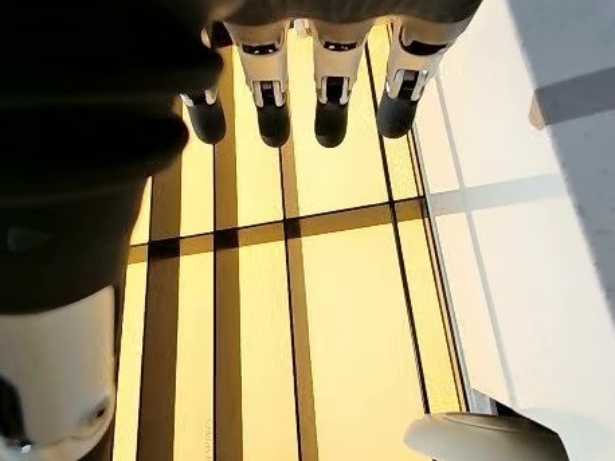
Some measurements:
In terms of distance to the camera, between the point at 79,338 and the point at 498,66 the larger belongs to the point at 498,66.
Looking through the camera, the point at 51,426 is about 0.066 m away.
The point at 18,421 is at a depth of 0.064 m.
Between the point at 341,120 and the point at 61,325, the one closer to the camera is the point at 61,325.
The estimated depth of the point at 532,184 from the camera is 0.217 m.
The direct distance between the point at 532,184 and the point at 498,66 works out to 0.071 m.
